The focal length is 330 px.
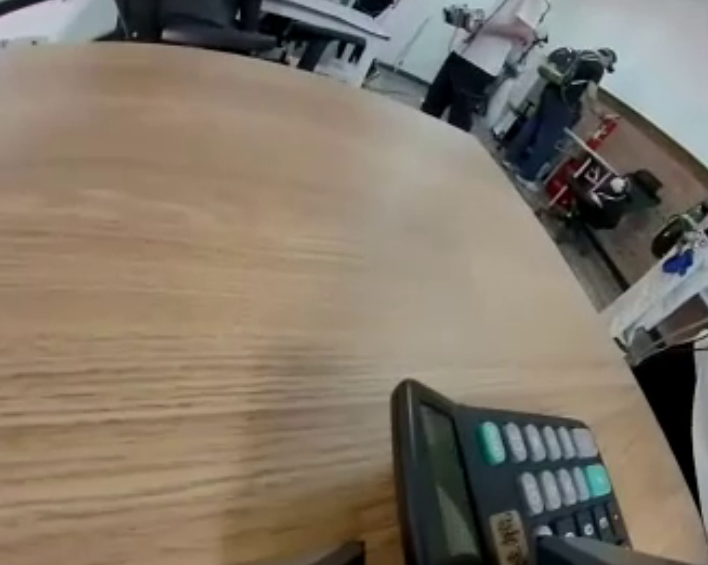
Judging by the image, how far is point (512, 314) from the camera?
0.775ft

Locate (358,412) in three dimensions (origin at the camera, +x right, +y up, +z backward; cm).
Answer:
(0.0, -5.7, -14.0)

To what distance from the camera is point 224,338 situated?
5.81 inches

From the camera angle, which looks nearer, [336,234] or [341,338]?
[341,338]

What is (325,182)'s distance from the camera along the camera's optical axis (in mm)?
272

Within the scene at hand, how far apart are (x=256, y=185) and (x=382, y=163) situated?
0.14 m

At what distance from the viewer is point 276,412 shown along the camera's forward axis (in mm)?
129

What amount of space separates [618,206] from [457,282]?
3263 mm

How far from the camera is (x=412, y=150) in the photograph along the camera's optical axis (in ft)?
1.30

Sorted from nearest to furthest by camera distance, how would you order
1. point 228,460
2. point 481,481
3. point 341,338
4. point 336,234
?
point 481,481
point 228,460
point 341,338
point 336,234

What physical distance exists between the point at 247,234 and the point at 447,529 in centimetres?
18.3

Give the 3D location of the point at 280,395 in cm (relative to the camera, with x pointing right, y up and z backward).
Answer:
(-3.2, -4.5, -13.6)

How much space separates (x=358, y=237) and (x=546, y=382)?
16.8cm

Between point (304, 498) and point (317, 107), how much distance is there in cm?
39.7

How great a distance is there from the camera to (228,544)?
0.288ft

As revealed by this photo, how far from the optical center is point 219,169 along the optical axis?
24.0 cm

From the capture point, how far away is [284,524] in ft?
0.32

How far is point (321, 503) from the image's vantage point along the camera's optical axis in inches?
4.17

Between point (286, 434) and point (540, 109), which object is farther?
point (540, 109)

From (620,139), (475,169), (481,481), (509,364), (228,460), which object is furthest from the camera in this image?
(620,139)

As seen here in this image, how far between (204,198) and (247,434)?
0.15m

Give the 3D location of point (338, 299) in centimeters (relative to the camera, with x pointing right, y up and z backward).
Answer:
(-0.8, -0.9, -18.7)

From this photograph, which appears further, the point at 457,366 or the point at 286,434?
the point at 457,366
